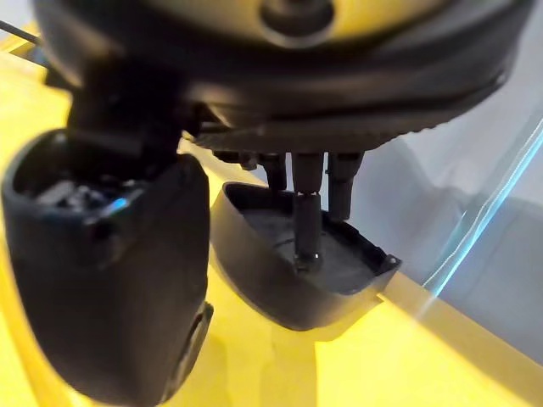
The surface at (284,264) — depth?
15.7 cm
Which one is more in the foreground, the surface at (220,123) or the surface at (288,245)?
The surface at (220,123)
What's the distance from my viewpoint to the housing at (285,292)?
15.8 cm
closer one? the surface at (296,76) / the surface at (307,164)
The surface at (296,76)
Give me the depth of the surface at (177,93).
5.0 cm
How far away does the surface at (190,353) sit from the point where this was shot?
7.0 cm
